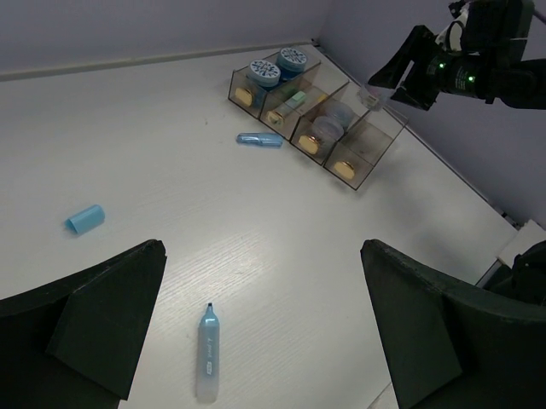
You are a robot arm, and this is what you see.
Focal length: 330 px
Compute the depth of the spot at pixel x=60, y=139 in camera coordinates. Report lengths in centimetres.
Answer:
Roughly 49.0 cm.
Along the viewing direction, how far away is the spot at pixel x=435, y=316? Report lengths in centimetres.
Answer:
Close to 8.3 cm.
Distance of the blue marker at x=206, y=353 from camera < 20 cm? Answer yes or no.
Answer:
no
